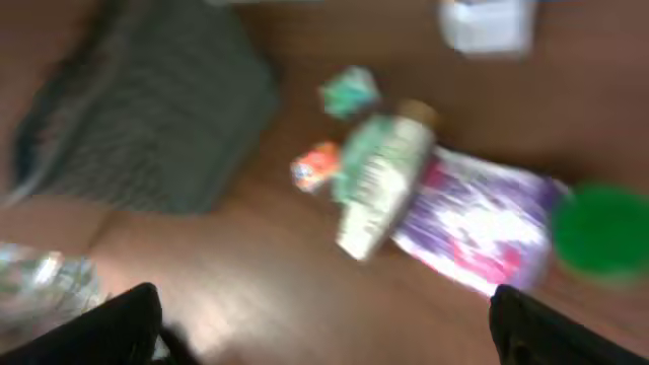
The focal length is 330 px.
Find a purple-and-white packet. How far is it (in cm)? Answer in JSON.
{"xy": [472, 229], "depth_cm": 31.5}
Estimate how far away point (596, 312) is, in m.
0.289
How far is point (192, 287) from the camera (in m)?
0.592
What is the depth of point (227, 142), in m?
0.608
